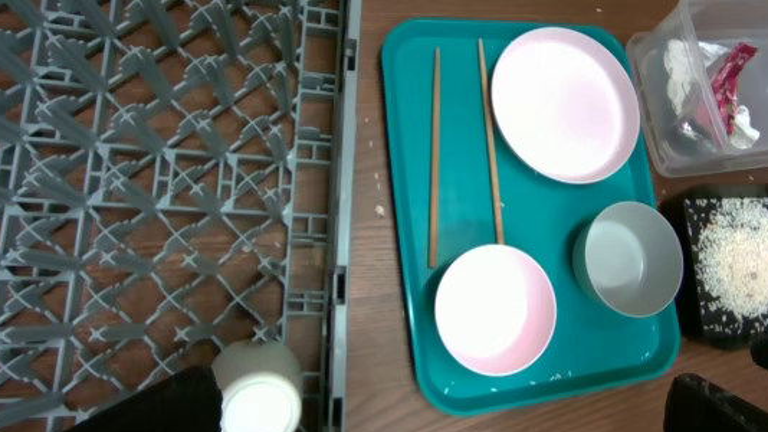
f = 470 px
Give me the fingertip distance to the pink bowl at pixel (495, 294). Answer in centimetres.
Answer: 37.2
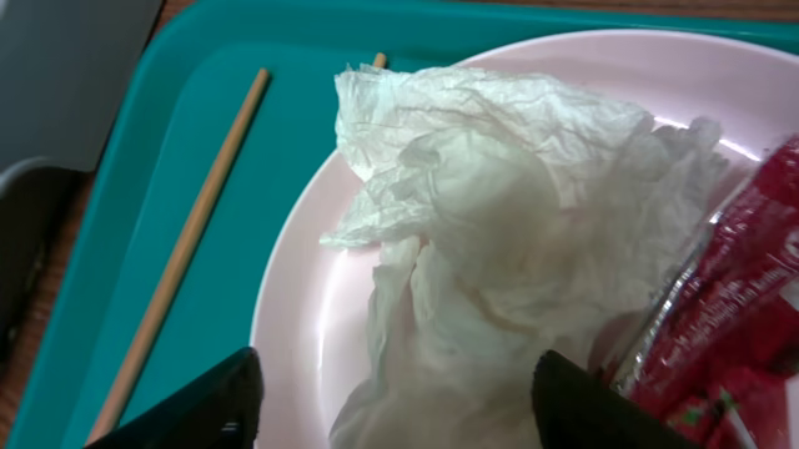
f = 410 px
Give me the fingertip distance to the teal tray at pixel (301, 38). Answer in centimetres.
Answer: 13.6
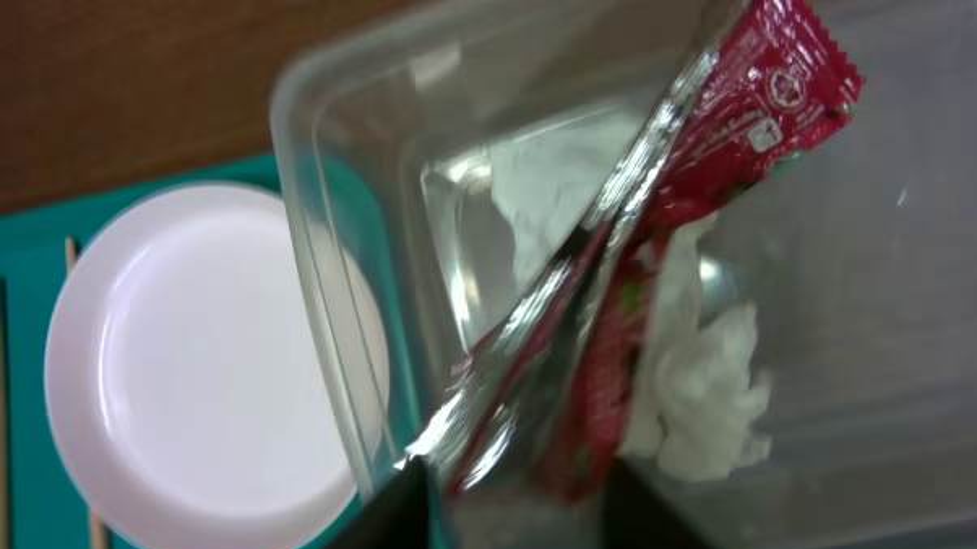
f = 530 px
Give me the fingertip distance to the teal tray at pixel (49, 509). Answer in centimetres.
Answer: 33.6
